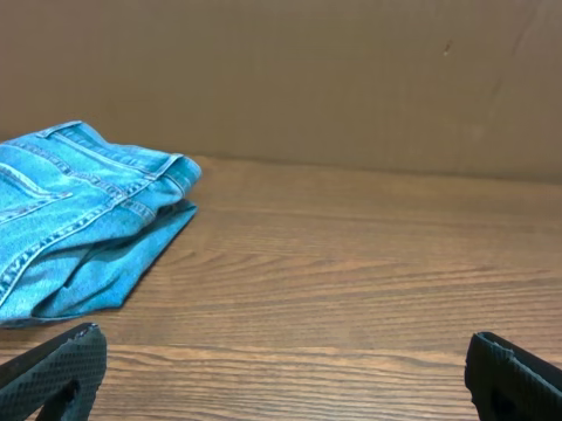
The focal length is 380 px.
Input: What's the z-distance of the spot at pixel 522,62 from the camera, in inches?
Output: 21.2 in
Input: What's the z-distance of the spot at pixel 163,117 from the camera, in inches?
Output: 22.8 in
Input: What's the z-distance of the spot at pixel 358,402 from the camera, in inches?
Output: 10.5 in
